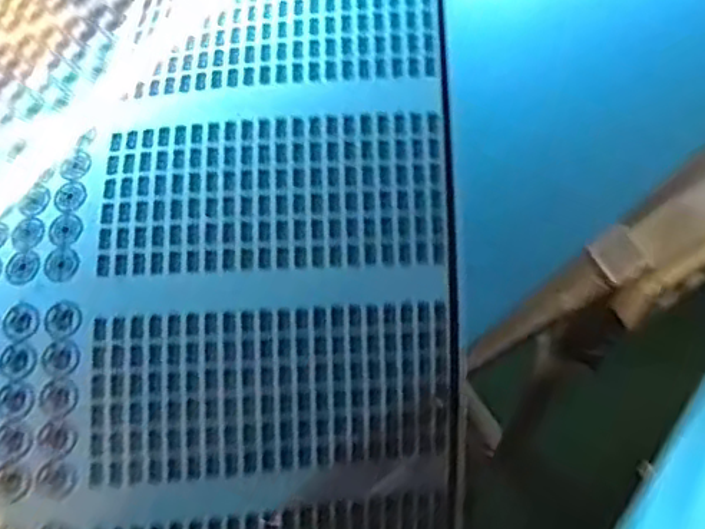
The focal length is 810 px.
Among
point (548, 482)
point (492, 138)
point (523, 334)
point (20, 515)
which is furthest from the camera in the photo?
point (548, 482)

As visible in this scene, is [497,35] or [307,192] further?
[497,35]

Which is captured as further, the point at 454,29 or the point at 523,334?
the point at 454,29

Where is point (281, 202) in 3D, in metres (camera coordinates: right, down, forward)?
(-0.034, -0.032, 0.419)

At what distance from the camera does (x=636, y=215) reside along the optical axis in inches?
21.25

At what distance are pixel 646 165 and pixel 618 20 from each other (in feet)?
0.435

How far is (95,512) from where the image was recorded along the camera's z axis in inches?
16.03

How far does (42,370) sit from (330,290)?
0.465 feet

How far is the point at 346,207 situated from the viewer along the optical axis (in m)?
0.416

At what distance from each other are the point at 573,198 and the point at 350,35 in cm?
24.1

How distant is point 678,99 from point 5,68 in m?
0.474

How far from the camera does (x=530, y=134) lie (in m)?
0.614

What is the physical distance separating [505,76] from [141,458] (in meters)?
0.391

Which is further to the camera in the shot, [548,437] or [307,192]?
[548,437]

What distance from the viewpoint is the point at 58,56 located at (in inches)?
19.82

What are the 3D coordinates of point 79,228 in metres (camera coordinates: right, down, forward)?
(-0.136, -0.019, 0.431)

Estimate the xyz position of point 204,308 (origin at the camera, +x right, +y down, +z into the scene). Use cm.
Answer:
(-7.1, 2.1, 41.4)

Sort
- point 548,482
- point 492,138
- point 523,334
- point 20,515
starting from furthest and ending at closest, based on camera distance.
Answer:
point 548,482
point 492,138
point 523,334
point 20,515

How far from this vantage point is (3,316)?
42.5cm

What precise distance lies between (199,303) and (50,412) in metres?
0.084

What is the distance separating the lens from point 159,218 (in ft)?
1.394

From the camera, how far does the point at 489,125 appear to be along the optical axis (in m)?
0.612

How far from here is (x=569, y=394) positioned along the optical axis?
1.159 m
